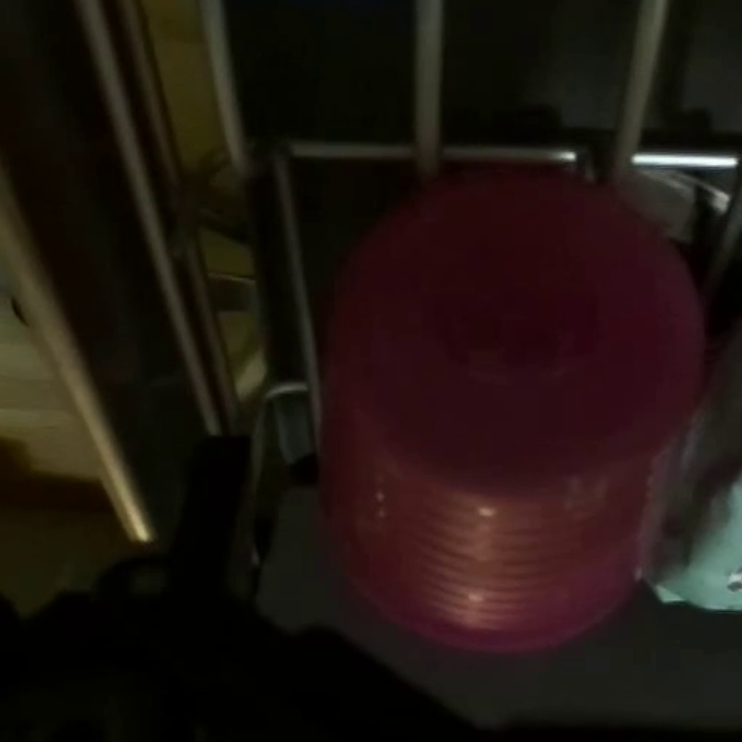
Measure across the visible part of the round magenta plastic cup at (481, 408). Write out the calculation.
Real size: about 5.6 cm
Edges: (325, 401), (688, 419)
Size in the image = sqrt((688 - 325)^2 + (419 - 401)^2) = 363 px
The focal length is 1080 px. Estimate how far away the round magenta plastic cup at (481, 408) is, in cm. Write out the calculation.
Depth = focal length * real size / size in the image = 1080 * 5.6 / 363 = 16.7 cm
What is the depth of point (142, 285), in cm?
19.0
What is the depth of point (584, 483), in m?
0.157
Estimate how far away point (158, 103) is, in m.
0.188
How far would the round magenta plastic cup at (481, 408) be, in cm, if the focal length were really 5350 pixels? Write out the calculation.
Depth = focal length * real size / size in the image = 5350 * 5.6 / 363 = 82.5 cm
